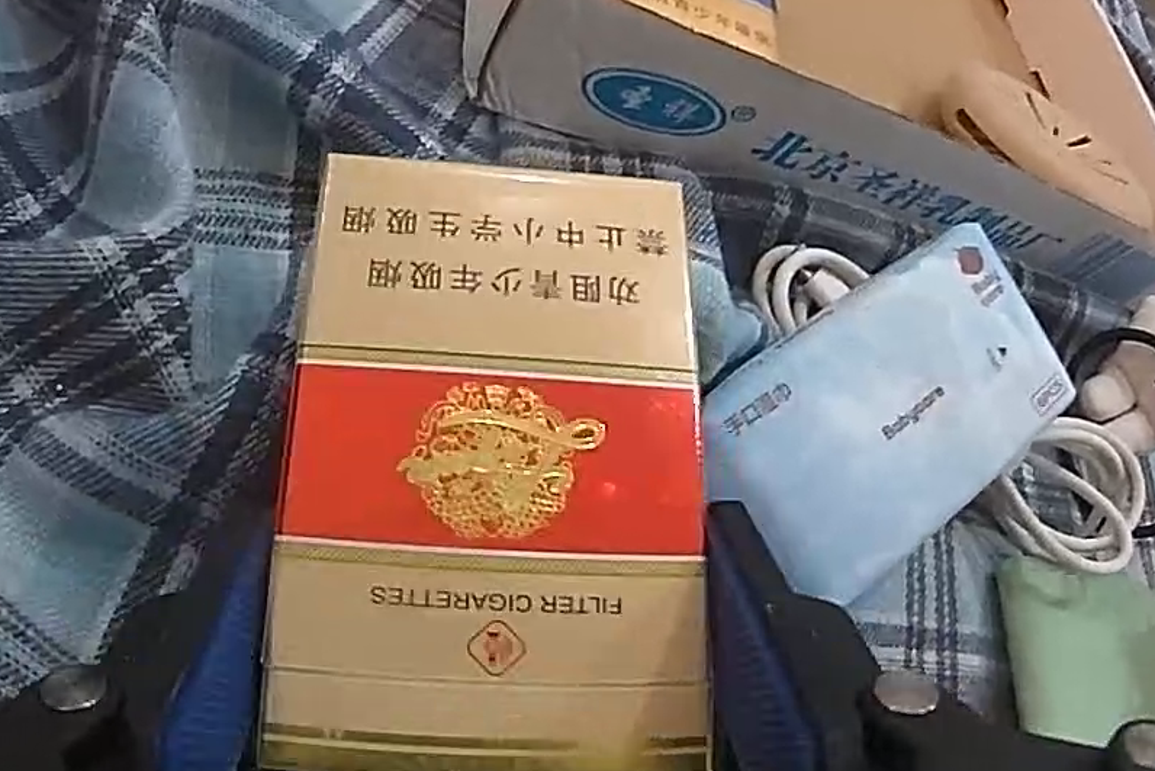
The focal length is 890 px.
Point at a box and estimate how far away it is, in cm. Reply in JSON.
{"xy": [486, 598], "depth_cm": 10.3}
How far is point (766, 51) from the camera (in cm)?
19.0
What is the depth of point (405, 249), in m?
0.123
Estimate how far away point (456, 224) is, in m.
0.126
